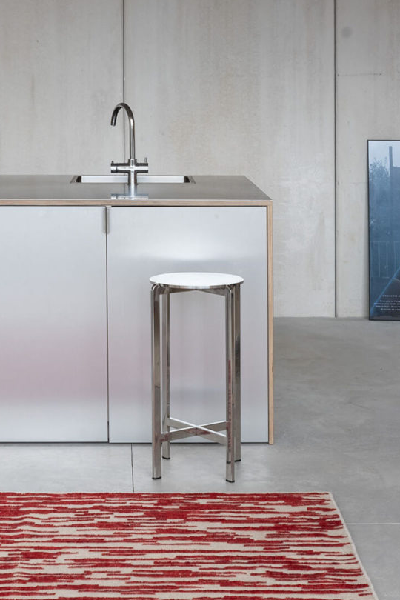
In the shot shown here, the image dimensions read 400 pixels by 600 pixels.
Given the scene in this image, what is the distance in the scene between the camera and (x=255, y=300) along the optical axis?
4.30m

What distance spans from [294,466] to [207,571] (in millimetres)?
1051

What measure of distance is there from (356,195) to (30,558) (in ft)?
15.9

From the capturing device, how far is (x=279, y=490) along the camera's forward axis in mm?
3793

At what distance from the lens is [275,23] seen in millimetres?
7289

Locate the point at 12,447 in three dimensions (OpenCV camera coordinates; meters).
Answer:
(-0.79, 0.62, 4.32)

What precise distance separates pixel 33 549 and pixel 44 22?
4887mm

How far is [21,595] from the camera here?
2.90 meters

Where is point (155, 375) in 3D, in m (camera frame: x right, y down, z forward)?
(-0.17, 0.29, 3.95)

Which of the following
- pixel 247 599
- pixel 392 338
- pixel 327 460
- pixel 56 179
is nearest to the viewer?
pixel 247 599

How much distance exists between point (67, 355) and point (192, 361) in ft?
1.73

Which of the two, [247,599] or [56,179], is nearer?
[247,599]

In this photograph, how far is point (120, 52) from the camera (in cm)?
728

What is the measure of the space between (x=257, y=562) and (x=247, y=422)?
1.22m

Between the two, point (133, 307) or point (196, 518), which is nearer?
point (196, 518)

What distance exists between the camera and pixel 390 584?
3.03 metres

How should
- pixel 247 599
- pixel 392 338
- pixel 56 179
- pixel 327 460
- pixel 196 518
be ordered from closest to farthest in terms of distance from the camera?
pixel 247 599, pixel 196 518, pixel 327 460, pixel 56 179, pixel 392 338

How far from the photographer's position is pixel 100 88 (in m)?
7.30

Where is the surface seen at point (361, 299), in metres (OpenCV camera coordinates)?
(1.18, 0.00, 7.53)

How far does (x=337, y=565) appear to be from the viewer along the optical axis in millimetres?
3127

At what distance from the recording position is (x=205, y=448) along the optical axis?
4.32m

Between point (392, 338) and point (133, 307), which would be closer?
point (133, 307)

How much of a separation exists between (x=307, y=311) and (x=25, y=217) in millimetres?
3642
